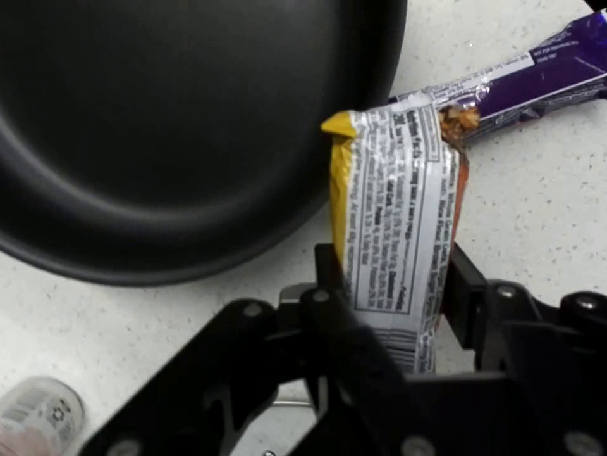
sensor-to-spot at pixel (420, 30) distance = 10.3 in
the spot at pixel (363, 410) observed depth = 3.1 in
the spot at pixel (83, 99) observed depth = 11.0 in
lens-to-wrapped snack bar located at (396, 235) distance = 5.7 in
depth at the spot at pixel (410, 258) = 5.8 in
depth reading for the spot at pixel (12, 403) = 11.9 in
the spot at pixel (551, 236) depth = 11.3 in
the spot at pixel (605, 128) z distance from camera = 10.6 in
